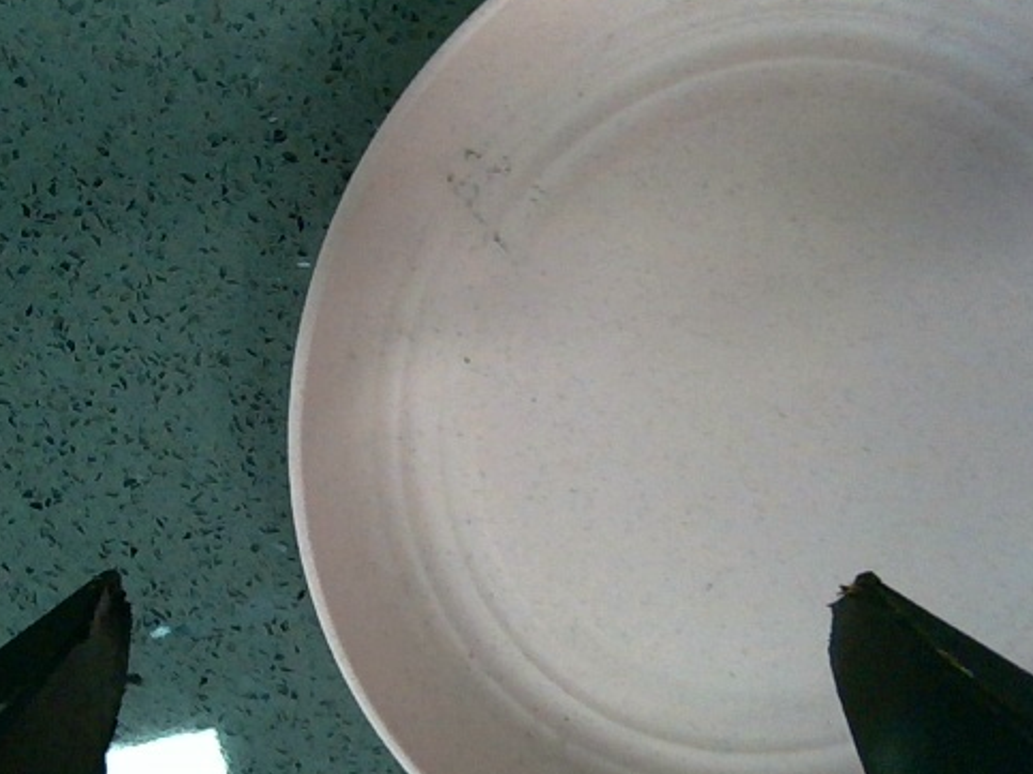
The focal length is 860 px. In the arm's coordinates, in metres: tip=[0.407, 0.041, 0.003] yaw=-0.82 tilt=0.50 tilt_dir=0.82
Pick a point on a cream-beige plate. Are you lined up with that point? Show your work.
Cream-beige plate: at (694, 328)
Where the gripper would land: (449, 510)
Error right in the image ≈ 0.053 m
Error up in the image ≈ 0.042 m
Image right, in the arm's axes = (cos(yaw), sin(yaw)) = (cos(-0.82), sin(-0.82)) = (0.682, -0.731)
Image up, in the arm's axes = (-sin(yaw), cos(yaw)) = (0.731, 0.682)
Move = error right * image right + error up * image up = 0.053 * (0.682, -0.731) + 0.042 * (0.731, 0.682) = (0.067, -0.010) m
New position = tip + move = (0.407, 0.041) + (0.067, -0.010) = (0.474, 0.031) m
Length of the move = sqrt(0.067^2 + (-0.010)^2) = 0.068 m
Lined up (within 0.02 m)? 0.068 >= 0.02, so no
